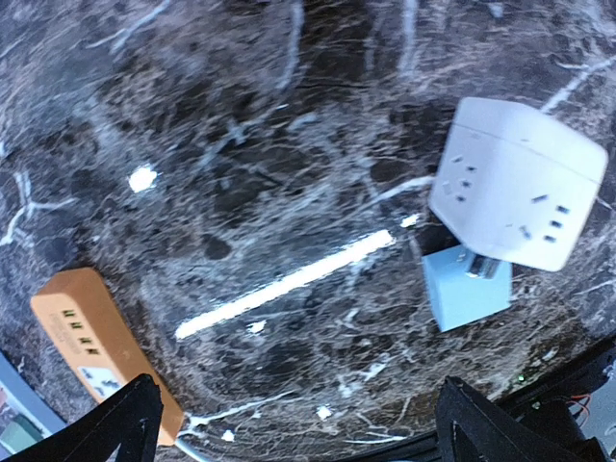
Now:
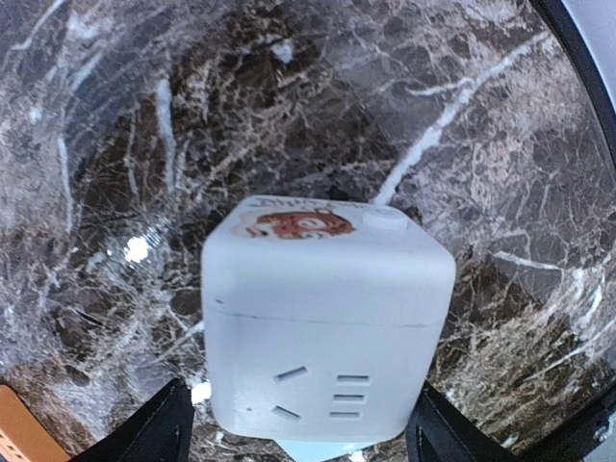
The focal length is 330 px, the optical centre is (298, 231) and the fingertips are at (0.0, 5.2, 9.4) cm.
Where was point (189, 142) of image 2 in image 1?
[425, 45]
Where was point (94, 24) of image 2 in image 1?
out of view
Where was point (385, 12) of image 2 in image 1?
[552, 8]
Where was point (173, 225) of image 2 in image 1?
[396, 103]
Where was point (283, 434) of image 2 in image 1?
[513, 252]
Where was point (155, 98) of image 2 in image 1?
[404, 4]
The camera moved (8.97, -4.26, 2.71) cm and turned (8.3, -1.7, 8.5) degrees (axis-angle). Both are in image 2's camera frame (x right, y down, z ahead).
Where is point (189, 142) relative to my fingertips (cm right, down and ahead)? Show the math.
Same point in image 1: (425, 45)
Lens distortion: too large to triangulate
Depth ≈ 11.1 cm
Right of the camera ≈ -3.9 cm
Down from the camera ≈ -3.2 cm
From the fingertips = (right, down, depth) - fingertips = (-3.9, -3.2, 11.1) - (0.0, 5.2, 9.4) = (-3.9, -8.4, 1.7) cm
Between the fingers? no
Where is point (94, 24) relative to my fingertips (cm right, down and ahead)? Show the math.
Same point in image 1: out of view, so can't triangulate
Depth ≈ 9.7 cm
Right of the camera ≈ -8.2 cm
Down from the camera ≈ -8.3 cm
From the fingertips = (right, down, depth) - fingertips = (-8.2, -8.3, 9.7) - (0.0, 5.2, 9.4) = (-8.2, -13.5, 0.3) cm
Between the fingers? no
